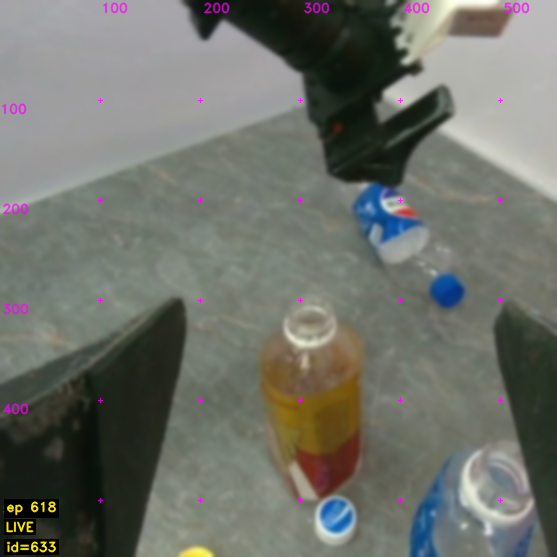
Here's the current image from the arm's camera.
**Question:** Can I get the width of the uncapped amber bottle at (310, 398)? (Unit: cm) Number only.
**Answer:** 6.4

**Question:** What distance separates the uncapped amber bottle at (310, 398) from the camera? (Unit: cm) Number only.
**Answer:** 32.9

